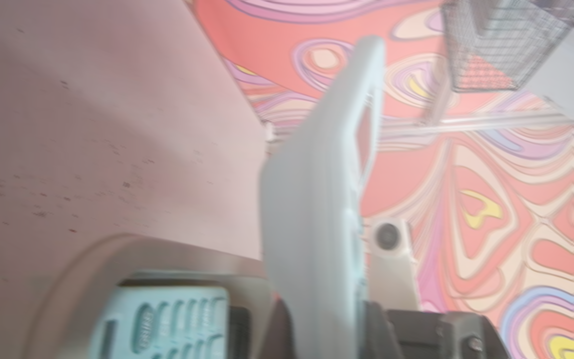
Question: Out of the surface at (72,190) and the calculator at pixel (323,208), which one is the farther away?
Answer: the surface at (72,190)

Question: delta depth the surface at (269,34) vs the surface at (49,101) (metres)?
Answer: 0.285 metres

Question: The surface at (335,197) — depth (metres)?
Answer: 0.078 metres

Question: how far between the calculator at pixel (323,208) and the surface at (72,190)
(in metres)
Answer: 0.272 metres

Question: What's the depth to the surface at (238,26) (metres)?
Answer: 0.539 metres

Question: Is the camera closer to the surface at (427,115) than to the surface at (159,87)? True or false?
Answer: false

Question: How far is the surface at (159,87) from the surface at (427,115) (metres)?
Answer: 0.622 metres

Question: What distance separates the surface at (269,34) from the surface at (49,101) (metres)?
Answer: 0.371 metres

